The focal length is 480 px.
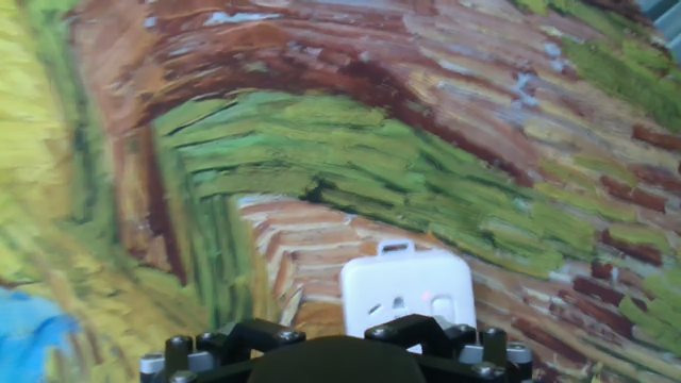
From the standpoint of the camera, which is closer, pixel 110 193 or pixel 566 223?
pixel 110 193

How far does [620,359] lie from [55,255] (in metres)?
0.359

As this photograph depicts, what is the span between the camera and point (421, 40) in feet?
0.908

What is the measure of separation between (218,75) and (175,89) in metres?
0.027

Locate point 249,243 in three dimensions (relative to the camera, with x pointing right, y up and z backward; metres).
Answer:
(-0.058, -0.027, -0.282)

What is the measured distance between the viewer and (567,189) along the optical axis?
0.292m

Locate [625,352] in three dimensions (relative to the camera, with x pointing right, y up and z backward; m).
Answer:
(0.182, -0.100, -0.304)

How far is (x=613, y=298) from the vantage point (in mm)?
301

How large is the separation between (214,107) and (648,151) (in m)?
0.271

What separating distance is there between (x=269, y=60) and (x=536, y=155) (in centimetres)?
17.4

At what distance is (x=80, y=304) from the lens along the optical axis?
27.7 cm

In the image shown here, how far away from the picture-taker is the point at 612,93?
0.288m

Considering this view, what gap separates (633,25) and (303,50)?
204 millimetres

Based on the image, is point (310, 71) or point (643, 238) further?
point (643, 238)

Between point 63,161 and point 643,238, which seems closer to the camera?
point 63,161

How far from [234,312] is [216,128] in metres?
0.112

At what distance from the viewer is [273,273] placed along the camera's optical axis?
284 mm

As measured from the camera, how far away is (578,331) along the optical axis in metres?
0.301

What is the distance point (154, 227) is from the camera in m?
0.276

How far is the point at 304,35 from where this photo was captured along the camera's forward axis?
271 millimetres

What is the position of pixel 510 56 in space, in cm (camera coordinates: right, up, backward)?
(10.0, 8.7, -28.1)
